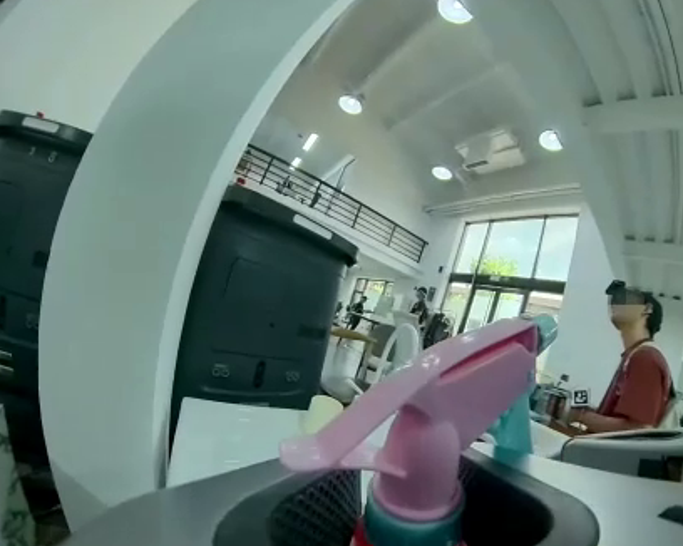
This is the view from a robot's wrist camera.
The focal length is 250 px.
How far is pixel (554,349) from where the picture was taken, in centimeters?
360.1
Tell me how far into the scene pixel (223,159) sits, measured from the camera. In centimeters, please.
41.2
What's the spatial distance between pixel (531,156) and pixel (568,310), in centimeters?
361.0
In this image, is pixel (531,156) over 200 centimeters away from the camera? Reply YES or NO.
YES
